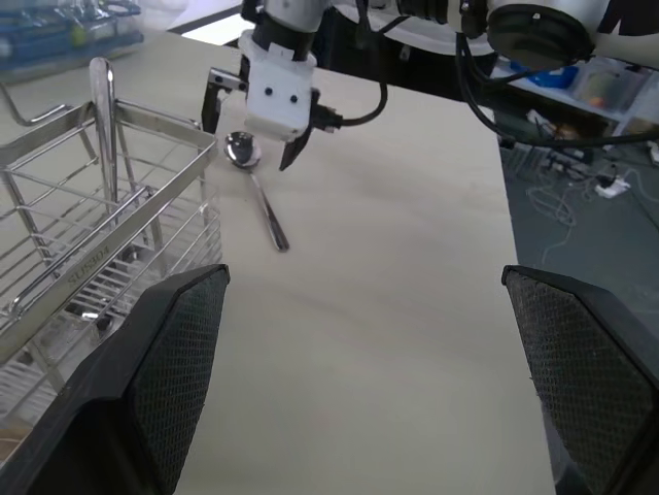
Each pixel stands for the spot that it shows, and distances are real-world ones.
point-to-point distance point <609, 56>–point <556, 374>: 29 centimeters.
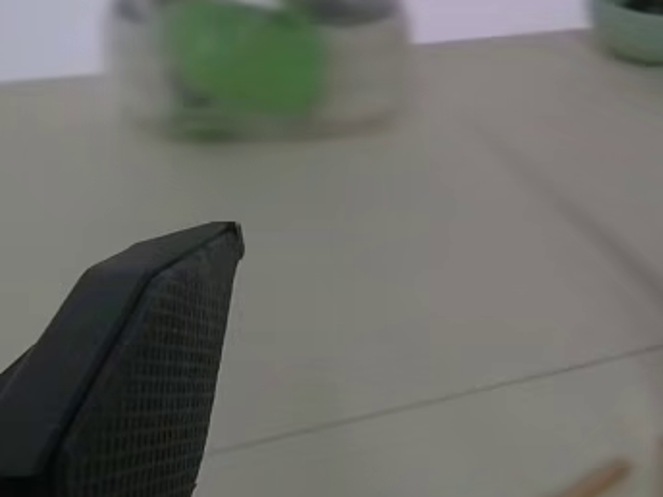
point-to-point distance point <432, 401>–point <584, 226>: 17 centimeters.
